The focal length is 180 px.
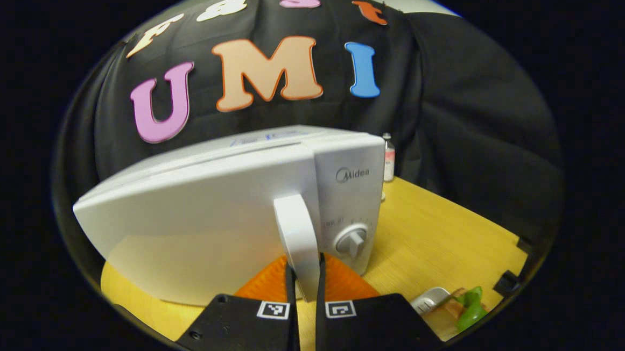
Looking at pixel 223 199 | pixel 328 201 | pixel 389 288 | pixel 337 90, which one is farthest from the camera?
pixel 337 90

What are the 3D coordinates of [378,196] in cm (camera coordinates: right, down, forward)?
(6.6, 2.3, 16.2)

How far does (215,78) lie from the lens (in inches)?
16.00

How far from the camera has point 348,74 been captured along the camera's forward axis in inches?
22.10

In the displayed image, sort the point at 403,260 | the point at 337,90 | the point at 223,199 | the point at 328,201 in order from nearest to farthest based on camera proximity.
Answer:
the point at 223,199, the point at 328,201, the point at 403,260, the point at 337,90

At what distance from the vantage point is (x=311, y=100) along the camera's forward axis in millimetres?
554

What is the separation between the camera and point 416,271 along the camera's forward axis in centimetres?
21.6

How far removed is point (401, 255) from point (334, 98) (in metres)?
0.596

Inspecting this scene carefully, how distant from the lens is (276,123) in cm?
54.2

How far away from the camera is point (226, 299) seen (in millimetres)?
59

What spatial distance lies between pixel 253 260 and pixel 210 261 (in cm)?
4.3

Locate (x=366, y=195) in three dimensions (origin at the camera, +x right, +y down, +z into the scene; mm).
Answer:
(51, 21, 155)

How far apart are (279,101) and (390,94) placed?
1.560ft

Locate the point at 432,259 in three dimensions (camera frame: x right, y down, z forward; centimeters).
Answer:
(23.0, 17.8, 23.0)

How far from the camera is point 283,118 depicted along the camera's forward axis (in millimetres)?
544

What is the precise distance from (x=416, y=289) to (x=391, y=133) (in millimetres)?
685

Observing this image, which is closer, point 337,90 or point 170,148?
point 170,148

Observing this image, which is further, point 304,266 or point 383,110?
point 383,110

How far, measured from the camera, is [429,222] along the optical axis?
1.110 feet

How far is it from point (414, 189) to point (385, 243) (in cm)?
30.4

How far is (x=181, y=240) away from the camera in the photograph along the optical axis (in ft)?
0.346

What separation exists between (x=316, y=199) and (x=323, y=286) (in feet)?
0.237
